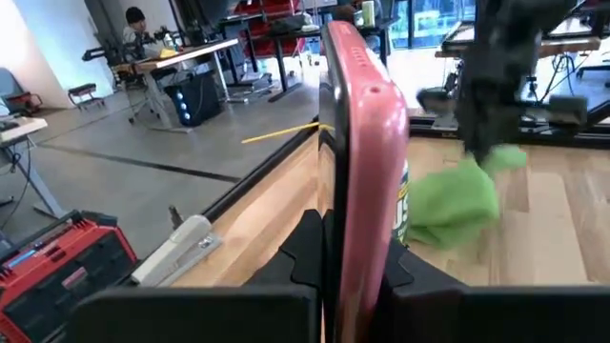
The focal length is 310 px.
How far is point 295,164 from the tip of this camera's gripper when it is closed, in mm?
558

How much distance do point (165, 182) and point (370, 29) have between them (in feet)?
7.940

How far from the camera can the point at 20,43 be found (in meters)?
4.332

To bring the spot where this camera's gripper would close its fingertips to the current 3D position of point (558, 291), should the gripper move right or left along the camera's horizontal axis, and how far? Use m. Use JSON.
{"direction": "right", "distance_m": 0.019}

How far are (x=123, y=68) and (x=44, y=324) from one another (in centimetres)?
295.8

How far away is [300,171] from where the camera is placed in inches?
25.07

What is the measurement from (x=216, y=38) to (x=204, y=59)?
466 mm

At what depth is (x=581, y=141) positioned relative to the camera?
0.538 m

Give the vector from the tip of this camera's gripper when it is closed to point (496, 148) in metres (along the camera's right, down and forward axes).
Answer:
(0.215, -0.051, 0.256)

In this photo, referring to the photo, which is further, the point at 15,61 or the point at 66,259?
the point at 15,61

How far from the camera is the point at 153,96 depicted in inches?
139.22

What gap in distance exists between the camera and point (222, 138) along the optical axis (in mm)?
3244

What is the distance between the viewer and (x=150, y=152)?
3.210m

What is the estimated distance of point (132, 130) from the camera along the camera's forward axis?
398.0 cm

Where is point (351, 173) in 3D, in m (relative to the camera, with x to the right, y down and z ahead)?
(0.007, 0.000, 0.053)

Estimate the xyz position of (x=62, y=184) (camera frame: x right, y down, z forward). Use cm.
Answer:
(-230.5, 9.1, 286.9)

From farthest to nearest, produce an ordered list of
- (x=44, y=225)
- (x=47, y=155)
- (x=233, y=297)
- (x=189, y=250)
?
(x=47, y=155)
(x=44, y=225)
(x=189, y=250)
(x=233, y=297)

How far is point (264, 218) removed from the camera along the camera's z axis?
0.516 meters

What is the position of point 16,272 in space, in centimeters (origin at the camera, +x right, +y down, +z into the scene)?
(-114.4, 38.7, 120.2)

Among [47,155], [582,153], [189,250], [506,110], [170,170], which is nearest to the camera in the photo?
[506,110]

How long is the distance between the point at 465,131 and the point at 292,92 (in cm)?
408.5

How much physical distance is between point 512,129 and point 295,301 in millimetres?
405

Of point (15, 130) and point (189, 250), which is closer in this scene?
point (189, 250)

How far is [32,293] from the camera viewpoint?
1212 mm

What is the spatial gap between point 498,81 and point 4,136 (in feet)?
8.176

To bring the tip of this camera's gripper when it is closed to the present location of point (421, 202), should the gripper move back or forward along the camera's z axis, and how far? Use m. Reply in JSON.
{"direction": "forward", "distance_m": 0.280}
